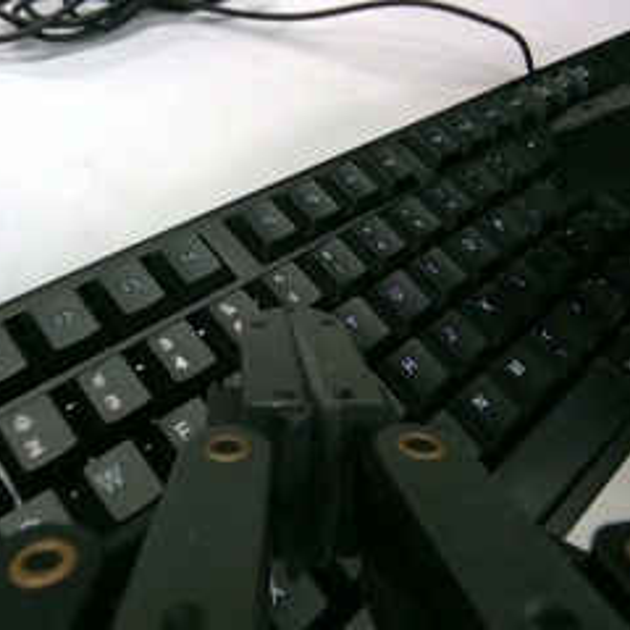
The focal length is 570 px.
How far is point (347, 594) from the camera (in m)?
0.116
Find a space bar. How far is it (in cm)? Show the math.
Pixel: (563, 442)
Edge pixels: (546, 419), (590, 460)
Span in pixels = √((590 − 546)² + (460 − 419)²) = 60 px
Actual span ≈ 1.5 cm
Distance from the camera = focal length × actual span / span in pixels = 570 × 1.5 / 60 = 14.2 cm
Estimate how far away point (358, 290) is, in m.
0.170
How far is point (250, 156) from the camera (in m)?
0.220
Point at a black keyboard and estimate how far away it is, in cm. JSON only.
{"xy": [14, 426], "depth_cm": 12.2}
